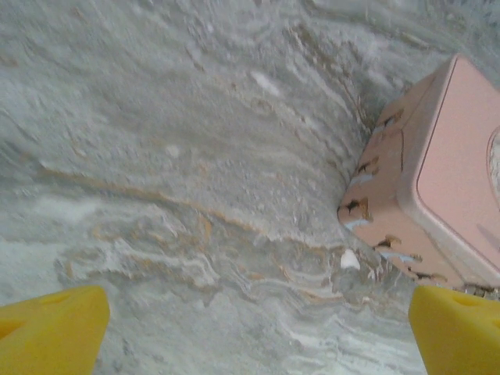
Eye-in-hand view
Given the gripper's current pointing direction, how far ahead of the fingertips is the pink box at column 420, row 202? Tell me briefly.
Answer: I'd say 11cm.
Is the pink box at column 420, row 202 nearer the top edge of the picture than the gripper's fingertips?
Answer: Yes.
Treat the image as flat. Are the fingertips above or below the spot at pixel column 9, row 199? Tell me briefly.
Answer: The fingertips appear below the spot at pixel column 9, row 199 in the image.
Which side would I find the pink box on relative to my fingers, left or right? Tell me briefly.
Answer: The pink box? right.
